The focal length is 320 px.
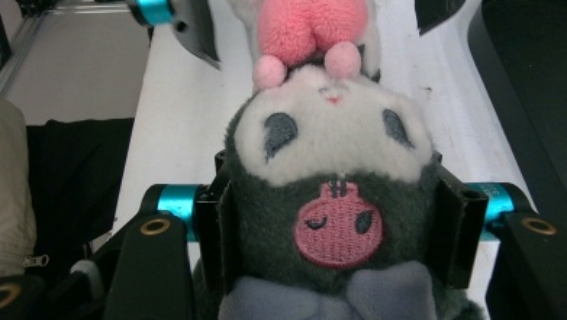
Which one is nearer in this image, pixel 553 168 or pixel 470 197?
pixel 470 197

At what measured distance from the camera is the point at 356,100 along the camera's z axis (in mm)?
64

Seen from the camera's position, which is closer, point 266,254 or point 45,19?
point 266,254

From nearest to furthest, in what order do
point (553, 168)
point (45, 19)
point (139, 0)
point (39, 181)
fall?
point (139, 0) < point (553, 168) < point (39, 181) < point (45, 19)

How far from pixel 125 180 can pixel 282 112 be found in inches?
8.95

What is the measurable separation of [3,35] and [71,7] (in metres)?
0.281

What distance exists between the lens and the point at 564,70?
262 millimetres

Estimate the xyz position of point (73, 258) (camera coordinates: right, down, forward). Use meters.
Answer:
(-0.254, 0.119, 0.386)

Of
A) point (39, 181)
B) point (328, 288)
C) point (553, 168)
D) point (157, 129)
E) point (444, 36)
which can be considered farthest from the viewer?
point (39, 181)

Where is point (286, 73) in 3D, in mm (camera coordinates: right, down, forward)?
(1, -20, 71)

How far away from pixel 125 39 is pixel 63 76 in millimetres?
256

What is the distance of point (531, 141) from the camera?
21.1cm

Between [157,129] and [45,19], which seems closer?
[157,129]

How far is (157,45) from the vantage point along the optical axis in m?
0.316

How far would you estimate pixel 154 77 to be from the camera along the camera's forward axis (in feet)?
0.975

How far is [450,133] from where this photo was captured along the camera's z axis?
246 millimetres

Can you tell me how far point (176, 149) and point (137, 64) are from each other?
1.044 m

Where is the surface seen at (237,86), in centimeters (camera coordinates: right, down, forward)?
(-4.2, -6.7, 28.7)

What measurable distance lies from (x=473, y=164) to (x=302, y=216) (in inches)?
8.84

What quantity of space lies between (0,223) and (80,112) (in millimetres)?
885

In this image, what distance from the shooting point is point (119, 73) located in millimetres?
1131

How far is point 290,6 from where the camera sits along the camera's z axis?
6.6 cm

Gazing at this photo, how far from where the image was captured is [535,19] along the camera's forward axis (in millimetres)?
288
